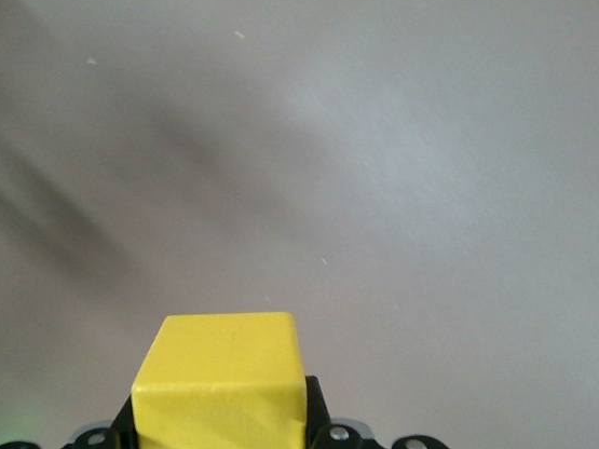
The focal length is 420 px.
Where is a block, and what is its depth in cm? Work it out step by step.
Position in the image: (218, 391)
Opposite edges: (133, 407), (305, 407)
Size in the image = 305 - 133 = 172 px
Physical size ~ 5.1 cm
Distance = focal length * physical size / size in the image = 420 * 5.1 / 172 = 12.5 cm
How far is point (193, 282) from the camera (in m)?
0.46
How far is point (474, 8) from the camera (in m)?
0.35
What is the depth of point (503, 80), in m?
0.37
